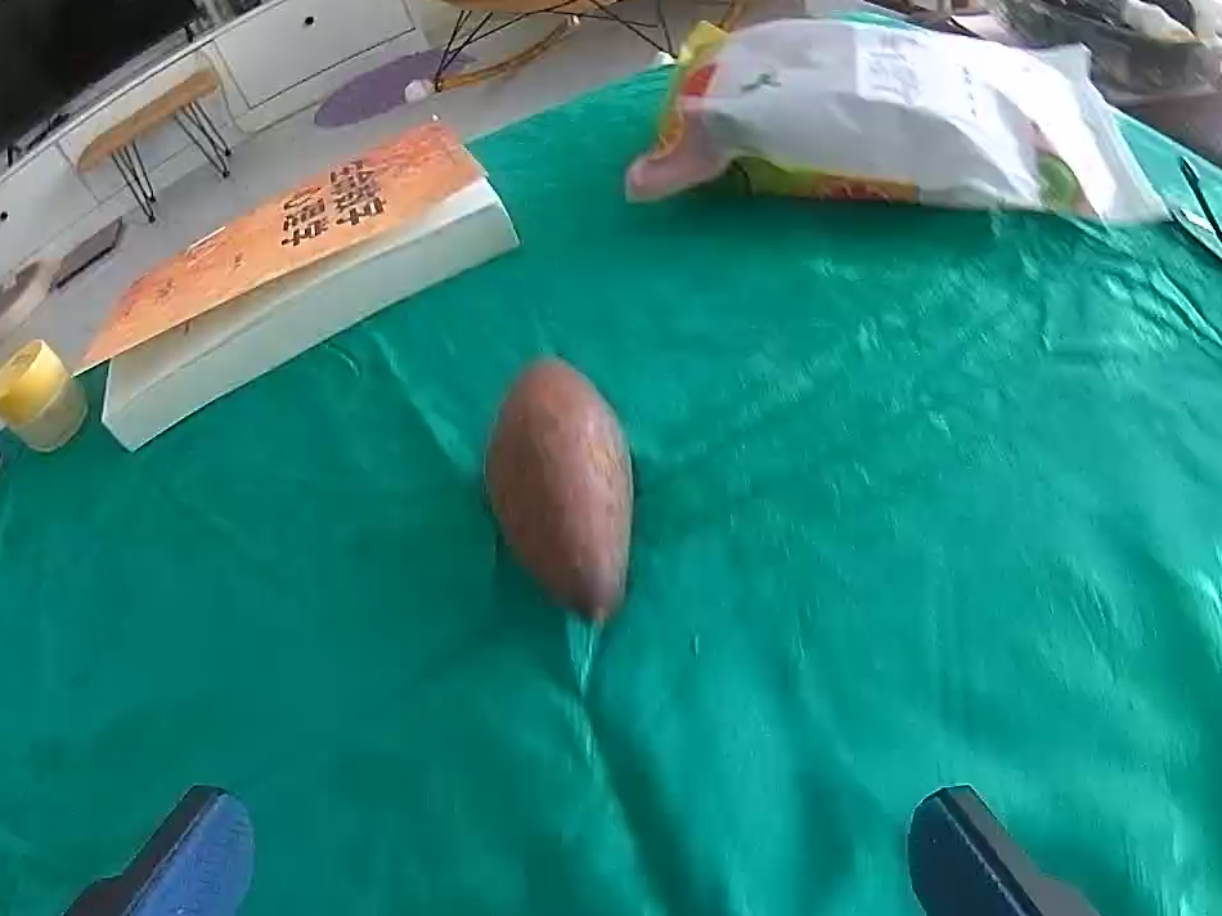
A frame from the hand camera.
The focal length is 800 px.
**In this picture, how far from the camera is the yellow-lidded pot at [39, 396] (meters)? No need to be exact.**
0.34 m

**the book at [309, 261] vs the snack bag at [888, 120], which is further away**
The book

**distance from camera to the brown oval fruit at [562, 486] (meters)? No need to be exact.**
0.20 m

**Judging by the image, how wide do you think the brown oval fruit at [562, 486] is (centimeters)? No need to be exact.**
4 cm

